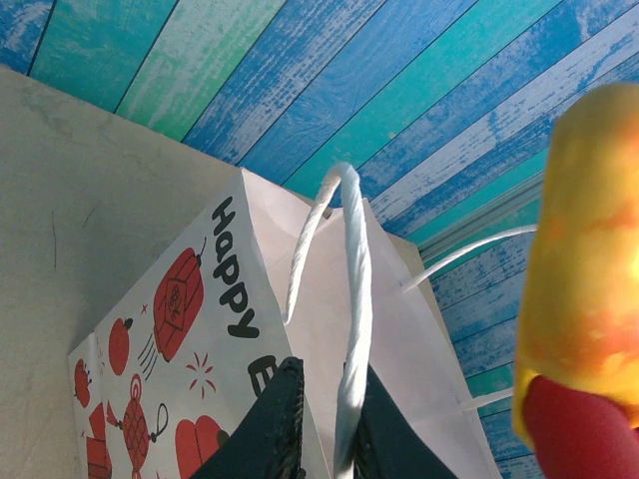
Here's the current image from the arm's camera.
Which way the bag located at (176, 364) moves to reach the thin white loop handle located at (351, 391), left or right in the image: right.
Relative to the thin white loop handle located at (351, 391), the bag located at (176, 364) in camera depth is farther.
